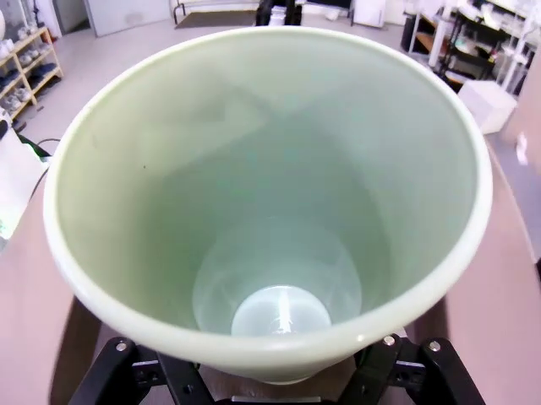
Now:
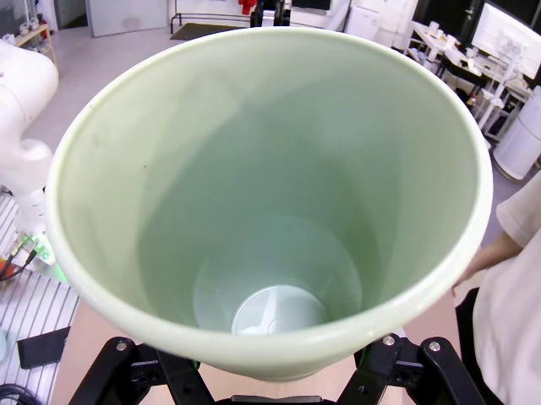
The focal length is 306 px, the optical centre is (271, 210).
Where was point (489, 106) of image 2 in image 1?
[512, 64]
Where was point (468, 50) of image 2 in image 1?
[483, 6]
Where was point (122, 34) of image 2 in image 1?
[125, 30]
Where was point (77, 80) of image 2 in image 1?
[81, 78]
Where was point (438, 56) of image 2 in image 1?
[452, 14]
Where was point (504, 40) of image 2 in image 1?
out of view
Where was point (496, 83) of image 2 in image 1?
[515, 39]
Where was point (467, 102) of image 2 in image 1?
[489, 60]
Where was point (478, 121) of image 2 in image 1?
[501, 84]
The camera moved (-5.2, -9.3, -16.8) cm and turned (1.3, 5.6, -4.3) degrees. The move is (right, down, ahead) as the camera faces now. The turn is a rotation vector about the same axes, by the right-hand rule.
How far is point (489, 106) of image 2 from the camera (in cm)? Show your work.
In image 1: (512, 64)
Lens distortion: too large to triangulate
Depth by eye ≈ 207.5 cm
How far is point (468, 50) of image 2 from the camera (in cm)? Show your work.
In image 1: (483, 6)
Lens distortion: too large to triangulate
Depth by eye ≈ 208.9 cm
